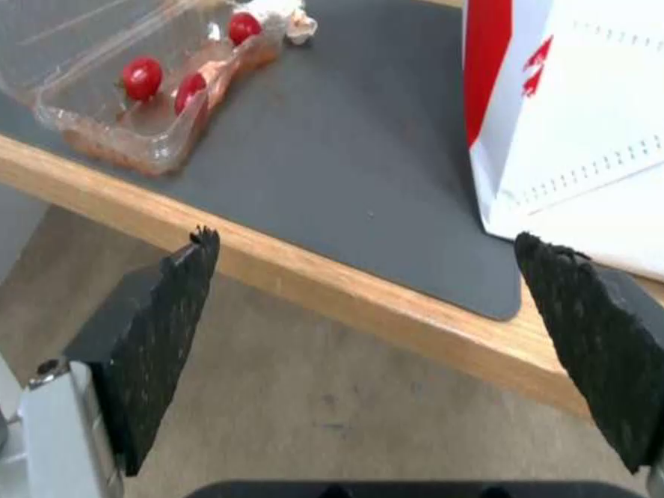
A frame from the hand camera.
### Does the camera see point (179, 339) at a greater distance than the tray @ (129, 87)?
No.

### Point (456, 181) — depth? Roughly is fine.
27 centimetres.

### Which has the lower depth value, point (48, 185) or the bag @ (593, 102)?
The bag @ (593, 102).

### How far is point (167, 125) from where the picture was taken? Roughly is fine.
28 centimetres.

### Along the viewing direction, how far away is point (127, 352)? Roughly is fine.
8 centimetres.

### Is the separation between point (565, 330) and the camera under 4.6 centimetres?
No.

